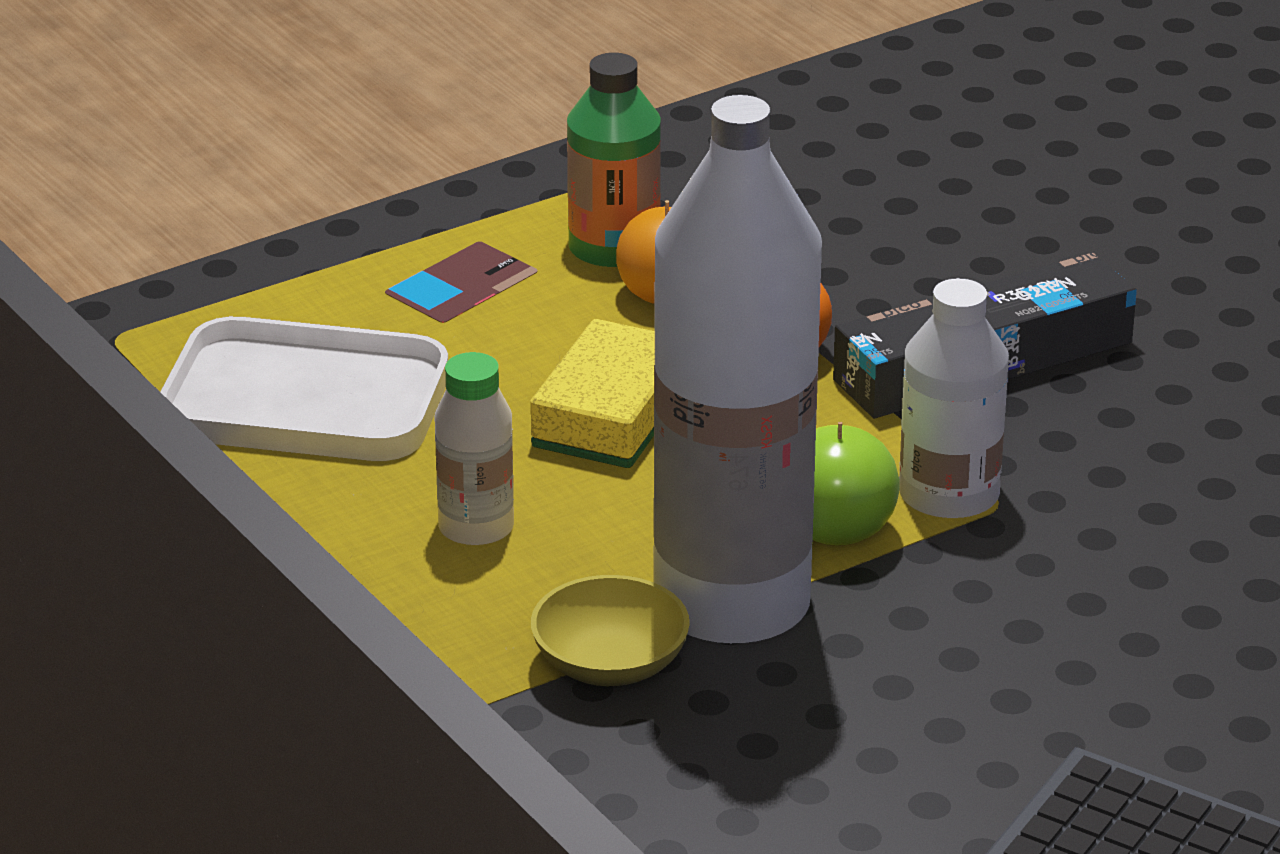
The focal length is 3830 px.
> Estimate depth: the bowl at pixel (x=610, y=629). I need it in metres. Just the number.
2.11
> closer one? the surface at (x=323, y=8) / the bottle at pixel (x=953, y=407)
bottle at pixel (x=953, y=407)
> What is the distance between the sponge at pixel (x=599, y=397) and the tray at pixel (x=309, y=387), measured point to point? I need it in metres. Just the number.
0.19
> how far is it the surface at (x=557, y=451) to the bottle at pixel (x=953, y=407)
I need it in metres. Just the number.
0.25
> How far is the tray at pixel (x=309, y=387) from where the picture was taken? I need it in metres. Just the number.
2.32
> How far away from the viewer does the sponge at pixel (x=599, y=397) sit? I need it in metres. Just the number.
2.25
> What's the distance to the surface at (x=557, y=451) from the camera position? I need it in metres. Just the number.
2.26
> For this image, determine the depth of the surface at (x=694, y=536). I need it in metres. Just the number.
2.08
